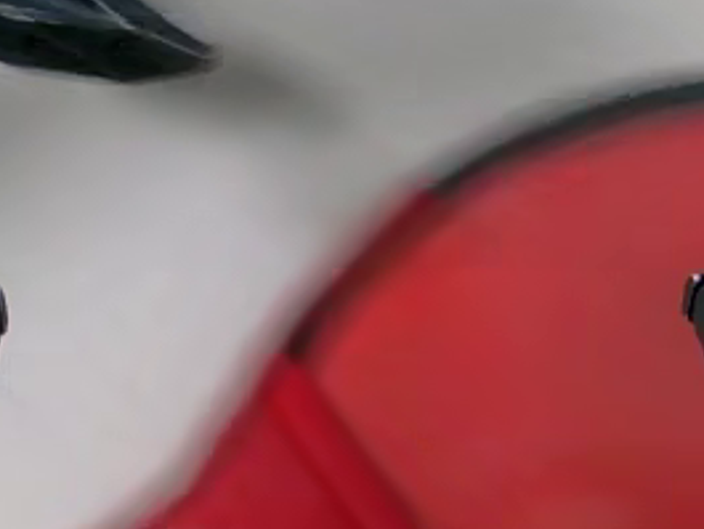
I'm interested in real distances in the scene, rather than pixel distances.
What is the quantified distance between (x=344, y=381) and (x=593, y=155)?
0.081 metres

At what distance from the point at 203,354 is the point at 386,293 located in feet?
0.154

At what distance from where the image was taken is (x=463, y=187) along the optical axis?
0.863 ft

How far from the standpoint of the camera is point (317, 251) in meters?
0.265

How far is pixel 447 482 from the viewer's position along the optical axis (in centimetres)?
22.5

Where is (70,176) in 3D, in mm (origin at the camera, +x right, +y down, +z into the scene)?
(-81, -25, 295)

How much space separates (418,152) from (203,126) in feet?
0.207

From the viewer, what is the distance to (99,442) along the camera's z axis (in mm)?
248

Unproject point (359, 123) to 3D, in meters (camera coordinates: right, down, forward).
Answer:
(0.002, -0.038, 0.284)

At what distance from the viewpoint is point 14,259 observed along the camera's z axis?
0.930ft

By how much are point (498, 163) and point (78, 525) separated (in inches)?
5.23

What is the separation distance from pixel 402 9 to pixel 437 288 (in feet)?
0.318

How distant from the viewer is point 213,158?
288 mm

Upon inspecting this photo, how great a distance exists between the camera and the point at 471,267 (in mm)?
248

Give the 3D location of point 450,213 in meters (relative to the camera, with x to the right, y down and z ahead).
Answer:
(0.023, -0.012, 0.259)

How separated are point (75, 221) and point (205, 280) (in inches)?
1.84

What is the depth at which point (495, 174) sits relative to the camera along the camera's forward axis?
26.3cm

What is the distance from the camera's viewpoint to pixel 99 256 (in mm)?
277
